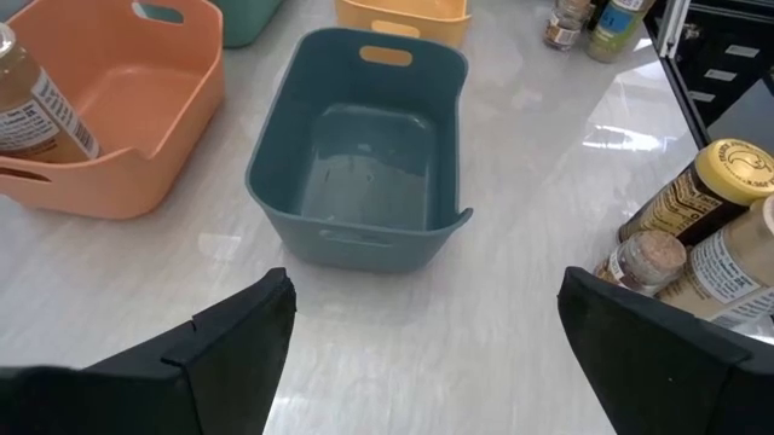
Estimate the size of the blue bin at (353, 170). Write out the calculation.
True size ≈ 14.9 cm
Edge pixels: (260, 136), (457, 163)
Size in the image = √((457 - 260)² + (163 - 136)²) = 199 px
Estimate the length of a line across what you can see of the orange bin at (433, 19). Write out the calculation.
True size ≈ 12.7 cm
Edge pixels: (339, 23), (468, 23)
Size in the image = 468 - 339 = 129 px
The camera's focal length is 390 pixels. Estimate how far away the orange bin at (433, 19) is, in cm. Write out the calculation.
Depth = focal length × true size / size in the image = 390 × 12.7 / 129 = 38.4 cm
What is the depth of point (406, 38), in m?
0.340
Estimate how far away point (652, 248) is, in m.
0.270
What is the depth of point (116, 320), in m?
0.260
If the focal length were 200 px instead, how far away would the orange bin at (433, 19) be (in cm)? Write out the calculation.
Depth = focal length × true size / size in the image = 200 × 12.7 / 129 = 19.7 cm
